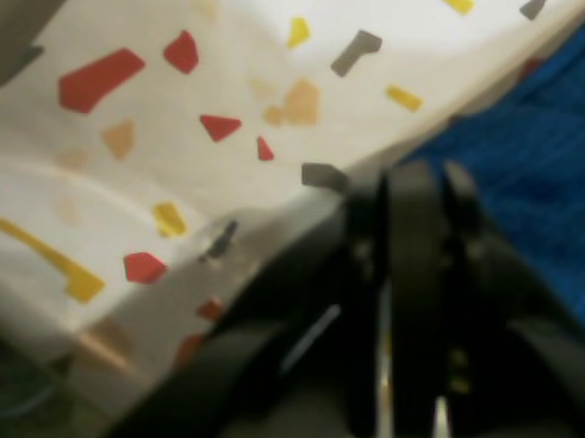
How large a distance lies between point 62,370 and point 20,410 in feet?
2.977

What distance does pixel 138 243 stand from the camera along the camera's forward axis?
16.8 cm

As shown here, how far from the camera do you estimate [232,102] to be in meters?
0.173

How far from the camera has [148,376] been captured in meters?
0.153

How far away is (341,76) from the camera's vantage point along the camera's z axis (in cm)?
17.3

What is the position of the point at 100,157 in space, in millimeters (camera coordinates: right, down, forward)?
(-46, -15, 172)

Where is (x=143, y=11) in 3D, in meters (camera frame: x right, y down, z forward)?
(-0.035, -0.051, 0.170)

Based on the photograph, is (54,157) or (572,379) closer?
(572,379)

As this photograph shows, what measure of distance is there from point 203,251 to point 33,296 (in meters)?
0.039

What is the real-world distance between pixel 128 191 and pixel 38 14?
5.5cm

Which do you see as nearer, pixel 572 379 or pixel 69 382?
pixel 572 379

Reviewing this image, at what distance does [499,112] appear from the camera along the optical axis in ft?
0.545

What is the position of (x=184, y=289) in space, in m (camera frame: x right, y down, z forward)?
(-0.026, 0.018, 0.166)

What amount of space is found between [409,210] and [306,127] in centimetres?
7.5

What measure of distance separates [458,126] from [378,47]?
30 millimetres

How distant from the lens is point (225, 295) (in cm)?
16.7

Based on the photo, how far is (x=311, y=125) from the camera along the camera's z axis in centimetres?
17.3

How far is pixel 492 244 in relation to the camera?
0.093 meters

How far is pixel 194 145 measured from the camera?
0.173m

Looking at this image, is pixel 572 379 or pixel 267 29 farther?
pixel 267 29

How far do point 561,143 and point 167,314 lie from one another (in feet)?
0.357
